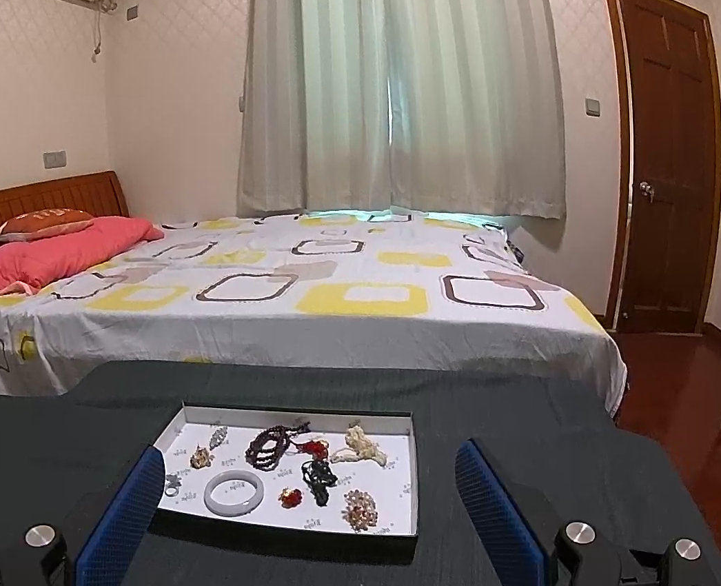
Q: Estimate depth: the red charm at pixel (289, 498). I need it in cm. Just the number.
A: 41.4
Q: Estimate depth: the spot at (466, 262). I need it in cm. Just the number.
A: 120.0
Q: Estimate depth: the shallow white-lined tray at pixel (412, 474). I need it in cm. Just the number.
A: 44.4
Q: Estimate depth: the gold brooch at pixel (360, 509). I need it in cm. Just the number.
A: 39.9
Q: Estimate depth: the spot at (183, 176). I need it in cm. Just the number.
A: 218.3
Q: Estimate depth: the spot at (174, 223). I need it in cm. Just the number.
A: 225.8
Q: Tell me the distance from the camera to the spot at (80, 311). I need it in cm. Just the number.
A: 85.2
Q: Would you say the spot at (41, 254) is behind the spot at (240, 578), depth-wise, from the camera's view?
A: yes
